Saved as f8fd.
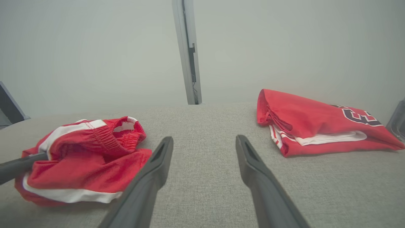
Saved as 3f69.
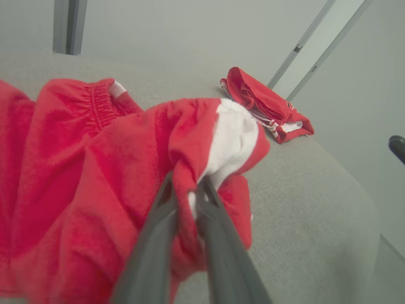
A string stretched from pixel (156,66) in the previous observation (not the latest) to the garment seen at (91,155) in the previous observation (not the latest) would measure 22.6 inches.
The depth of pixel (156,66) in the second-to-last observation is 26.2 inches.
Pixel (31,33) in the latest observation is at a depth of 17.7 inches.
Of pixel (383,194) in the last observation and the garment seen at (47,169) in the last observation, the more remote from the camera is pixel (383,194) in the last observation.
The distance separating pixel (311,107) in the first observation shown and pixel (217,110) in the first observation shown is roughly 7.7 inches.
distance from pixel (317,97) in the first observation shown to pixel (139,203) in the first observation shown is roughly 33.0 inches
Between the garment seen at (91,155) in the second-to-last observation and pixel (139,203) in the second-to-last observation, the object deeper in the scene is the garment seen at (91,155) in the second-to-last observation.
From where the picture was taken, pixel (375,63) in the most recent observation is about 35.1 inches away.
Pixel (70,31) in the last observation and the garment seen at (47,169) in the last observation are 21.6 inches apart.
